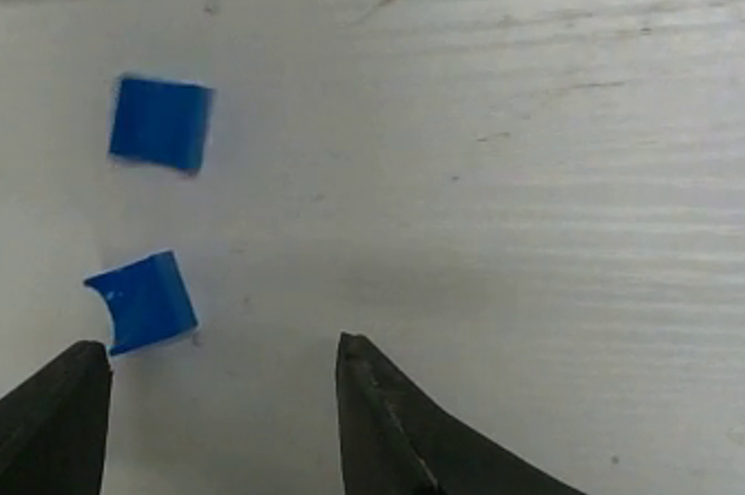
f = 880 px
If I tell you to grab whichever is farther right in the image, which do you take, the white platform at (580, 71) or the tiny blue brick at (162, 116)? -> the white platform
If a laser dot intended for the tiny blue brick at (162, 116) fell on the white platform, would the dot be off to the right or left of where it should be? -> right
